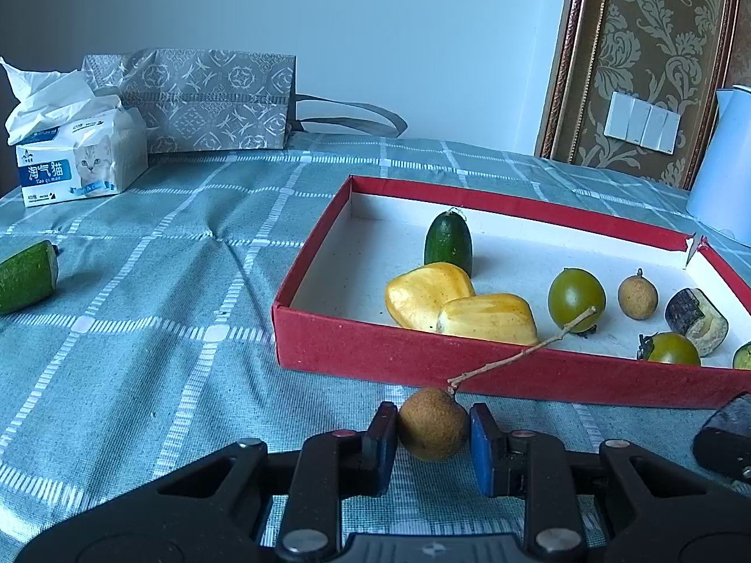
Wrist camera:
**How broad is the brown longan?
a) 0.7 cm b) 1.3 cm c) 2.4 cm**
c

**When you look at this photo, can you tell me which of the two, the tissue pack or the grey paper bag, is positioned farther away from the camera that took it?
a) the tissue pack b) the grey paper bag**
b

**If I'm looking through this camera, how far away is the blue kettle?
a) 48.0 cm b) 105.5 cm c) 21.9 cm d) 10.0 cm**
a

